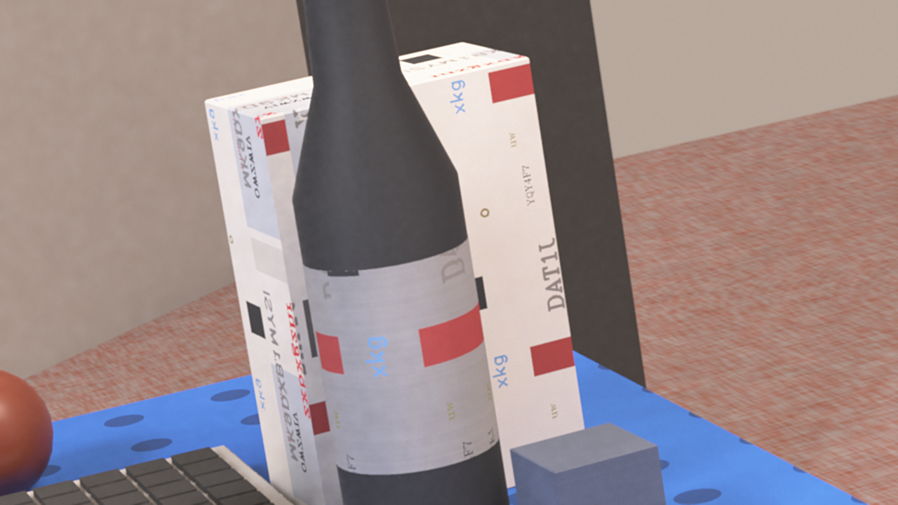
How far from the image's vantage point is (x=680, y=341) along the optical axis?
4.770 m

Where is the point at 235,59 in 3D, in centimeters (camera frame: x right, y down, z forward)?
(-35.9, -32.4, 558.5)

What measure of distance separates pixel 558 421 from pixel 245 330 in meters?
0.126

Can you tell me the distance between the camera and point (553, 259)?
1.267 meters

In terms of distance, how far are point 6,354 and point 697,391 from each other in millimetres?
1191

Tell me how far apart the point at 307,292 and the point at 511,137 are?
115 mm

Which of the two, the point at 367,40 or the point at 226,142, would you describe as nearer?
the point at 367,40

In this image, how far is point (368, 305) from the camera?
1163 millimetres

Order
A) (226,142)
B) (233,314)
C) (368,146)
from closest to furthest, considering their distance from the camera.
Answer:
(368,146) → (226,142) → (233,314)

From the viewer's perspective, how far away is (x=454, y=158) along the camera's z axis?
1.244 meters

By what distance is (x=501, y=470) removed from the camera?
3.936 feet

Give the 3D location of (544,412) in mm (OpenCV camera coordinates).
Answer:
(36, 61, 1275)

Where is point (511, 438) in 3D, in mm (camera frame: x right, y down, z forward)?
(24, 71, 1271)

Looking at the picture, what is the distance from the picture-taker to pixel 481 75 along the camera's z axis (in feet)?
4.080

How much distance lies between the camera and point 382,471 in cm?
117.8

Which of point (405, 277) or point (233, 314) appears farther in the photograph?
point (233, 314)

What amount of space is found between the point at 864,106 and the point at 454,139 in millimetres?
5028

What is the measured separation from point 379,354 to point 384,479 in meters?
0.046

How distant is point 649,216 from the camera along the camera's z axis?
5586mm

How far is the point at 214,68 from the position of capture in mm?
5539

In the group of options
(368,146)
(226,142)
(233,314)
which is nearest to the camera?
(368,146)

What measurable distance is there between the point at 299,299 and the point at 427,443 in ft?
0.289

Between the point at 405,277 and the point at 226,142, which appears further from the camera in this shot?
the point at 226,142
